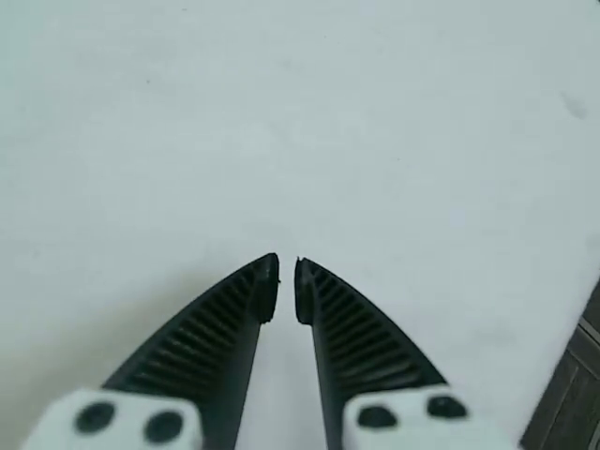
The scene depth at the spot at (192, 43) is 18.2 centimeters.
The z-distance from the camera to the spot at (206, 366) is 9.2 centimeters.
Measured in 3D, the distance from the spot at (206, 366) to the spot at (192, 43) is 14.4 centimeters.
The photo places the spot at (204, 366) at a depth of 9.2 centimeters.
